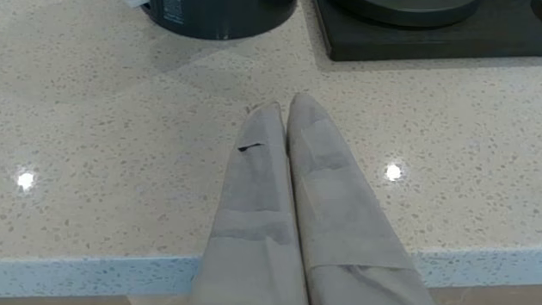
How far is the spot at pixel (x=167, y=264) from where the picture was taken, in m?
~0.31 m
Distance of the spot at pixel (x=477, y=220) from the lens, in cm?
~34 cm
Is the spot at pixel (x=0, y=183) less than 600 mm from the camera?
yes
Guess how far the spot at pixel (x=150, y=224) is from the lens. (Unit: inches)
~13 in
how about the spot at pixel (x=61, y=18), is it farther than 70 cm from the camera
no
